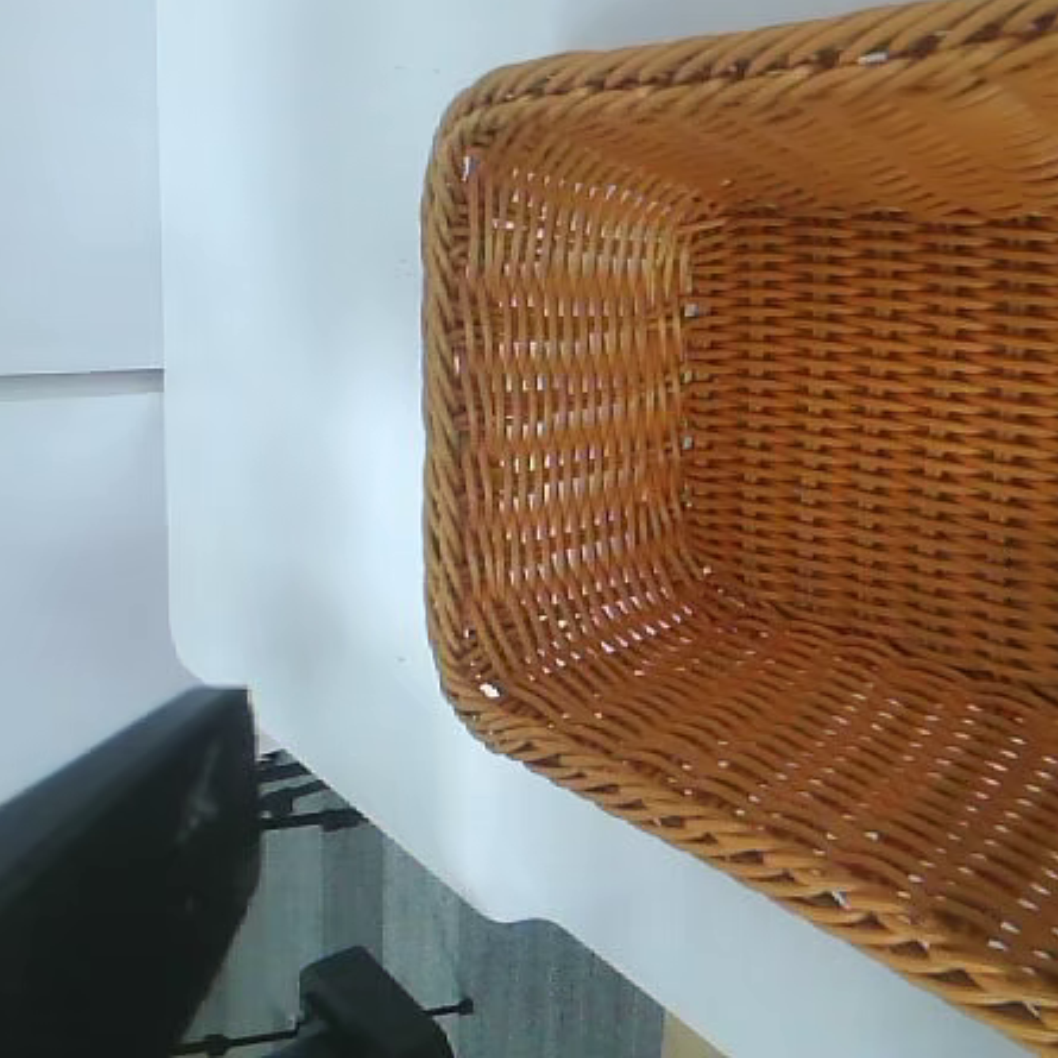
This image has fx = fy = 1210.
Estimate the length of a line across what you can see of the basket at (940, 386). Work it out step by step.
Actual span ≈ 18.5 cm
Edges: (941, 1), (941, 994)
Span in the image = 994 - 1 = 993 px
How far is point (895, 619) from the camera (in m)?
0.34
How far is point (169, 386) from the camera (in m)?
0.73
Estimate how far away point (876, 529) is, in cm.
34.2
